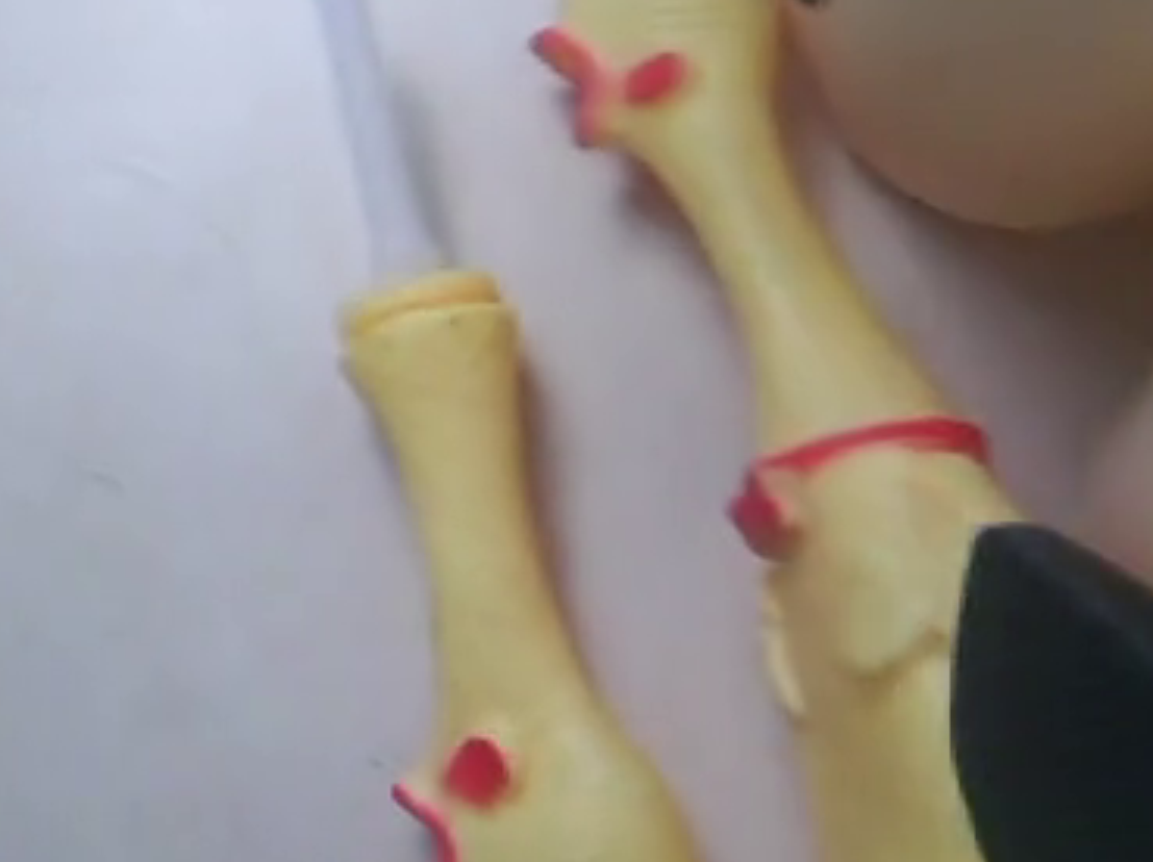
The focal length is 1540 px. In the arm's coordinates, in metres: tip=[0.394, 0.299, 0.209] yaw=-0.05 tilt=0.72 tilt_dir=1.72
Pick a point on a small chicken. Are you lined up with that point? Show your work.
Small chicken: pixel (526, 704)
Spot straight below the gripper: (547, 735)
Offset right in the picture ≈ -0.004 m
Offset up in the picture ≈ 0.006 m
Picture right, in the arm's axes = (cos(yaw), sin(yaw)) = (cos(-0.05), sin(-0.05)) = (0.999, -0.050)
Picture up, in the arm's axes = (-sin(yaw), cos(yaw)) = (0.050, 0.999)
Move = offset right · picture right + offset up · picture up = -0.004 · (0.999, -0.050) + 0.006 · (0.050, 0.999) = (-0.004, 0.006) m
Target = tip + move = (0.394, 0.299) + (-0.004, 0.006) = (0.390, 0.305) m
Distance to move = √((-0.004)² + 0.006²) = 0.007 m
Lined up (within 0.02 m)? 0.007 < 0.02, so yes
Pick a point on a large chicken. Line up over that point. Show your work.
Large chicken: pixel (807, 360)
Spot straight below the gripper: (547, 735)
Offset right in the picture ≈ 0.053 m
Offset up in the picture ≈ 0.069 m
Picture right, in the arm's axes = (cos(yaw), sin(yaw)) = (cos(-0.05), sin(-0.05)) = (0.999, -0.050)
Picture up, in the arm's axes = (-sin(yaw), cos(yaw)) = (0.050, 0.999)
Move = offset right · picture right + offset up · picture up = 0.053 · (0.999, -0.050) + 0.069 · (0.050, 0.999) = (0.056, 0.066) m
Target = tip + move = (0.394, 0.299) + (0.056, 0.066) = (0.450, 0.365) m
Distance to move = √(0.056² + 0.066²) = 0.087 m
Lined up already (within 0.02 m)? 0.087 ≥ 0.02, so no
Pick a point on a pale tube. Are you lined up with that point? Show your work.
Pale tube: pixel (373, 95)
Spot straight below the gripper: (547, 735)
Offset right in the picture ≈ -0.042 m
Offset up in the picture ≈ 0.154 m
Picture right, in the arm's axes = (cos(yaw), sin(yaw)) = (cos(-0.05), sin(-0.05)) = (0.999, -0.050)
Picture up, in the arm's axes = (-sin(yaw), cos(yaw)) = (0.050, 0.999)
Move = offset right · picture right + offset up · picture up = -0.042 · (0.999, -0.050) + 0.154 · (0.050, 0.999) = (-0.034, 0.156) m
Target = tip + move = (0.394, 0.299) + (-0.034, 0.156) = (0.360, 0.455) m
Distance to move = √((-0.034)² + 0.156²) = 0.160 m
Lined up (within 0.02 m)? 0.160 ≥ 0.02, so no
